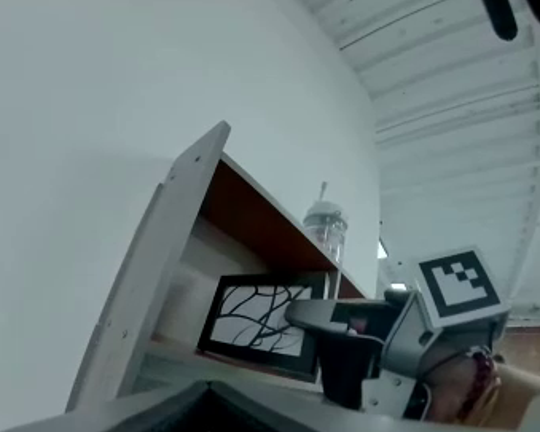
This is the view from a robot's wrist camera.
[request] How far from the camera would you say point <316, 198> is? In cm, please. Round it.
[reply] The depth is 72 centimetres.
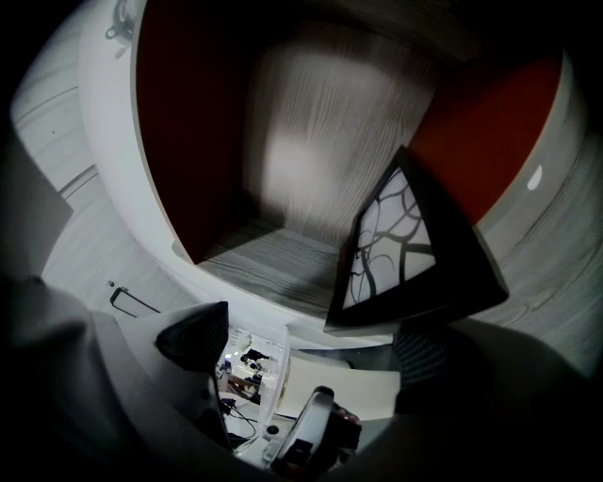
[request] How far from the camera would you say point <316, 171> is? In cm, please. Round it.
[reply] The depth is 18 centimetres.
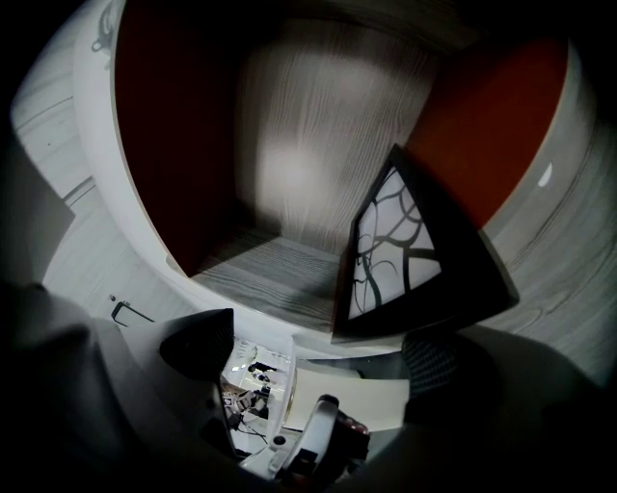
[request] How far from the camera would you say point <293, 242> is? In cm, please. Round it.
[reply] The depth is 25 centimetres.
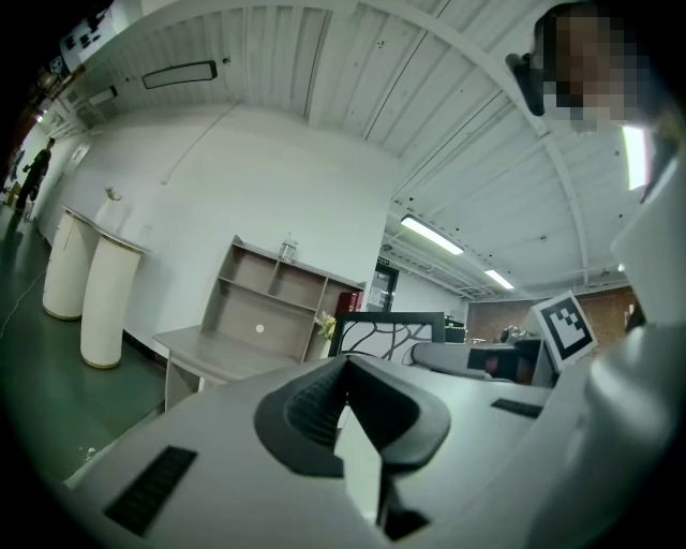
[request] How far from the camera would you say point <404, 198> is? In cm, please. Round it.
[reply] The depth is 213 centimetres.
